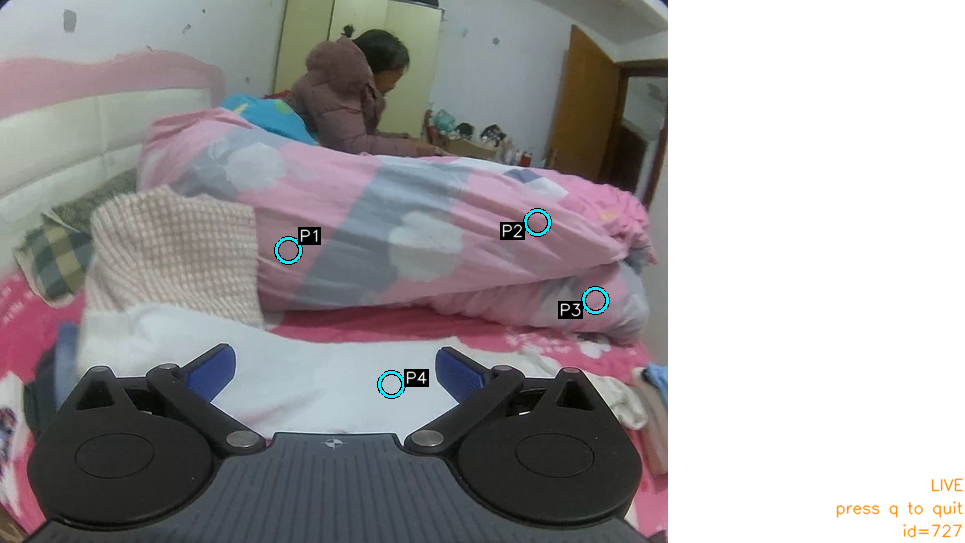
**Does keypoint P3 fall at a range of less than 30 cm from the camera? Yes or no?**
no

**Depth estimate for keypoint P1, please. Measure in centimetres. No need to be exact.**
Keypoint P1 sits about 51 cm away.

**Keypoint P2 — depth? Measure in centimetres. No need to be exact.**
Keypoint P2 sits about 46 cm away.

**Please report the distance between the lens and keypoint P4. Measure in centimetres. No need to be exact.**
Its depth is about 47 cm.

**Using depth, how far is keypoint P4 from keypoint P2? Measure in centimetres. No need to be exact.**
Around 38 cm, point to point.

